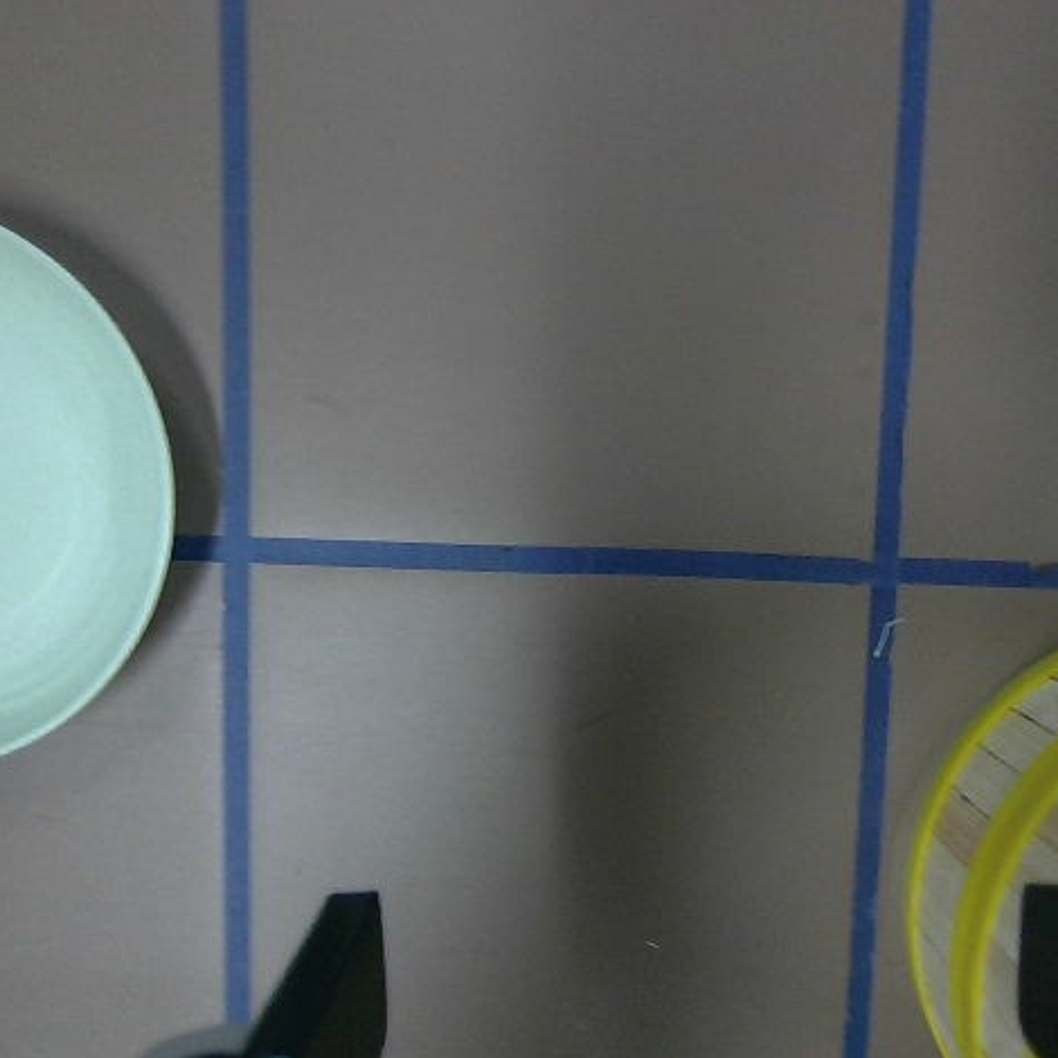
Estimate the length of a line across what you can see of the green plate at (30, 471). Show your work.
Physical size ≈ 17.4 cm
Edge pixels: (30, 246), (30, 741)
Size in pixels = 741 - 246 = 495 px
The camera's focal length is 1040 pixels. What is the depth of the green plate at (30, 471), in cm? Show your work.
Depth = focal length × physical size / size in pixels = 1040 × 17.4 / 495 = 36.6 cm
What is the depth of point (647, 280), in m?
0.384
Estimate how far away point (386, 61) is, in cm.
37.6
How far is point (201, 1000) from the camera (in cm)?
40.5
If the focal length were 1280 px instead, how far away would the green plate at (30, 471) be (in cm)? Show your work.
Depth = focal length × physical size / size in pixels = 1280 × 17.4 / 495 = 45.0 cm
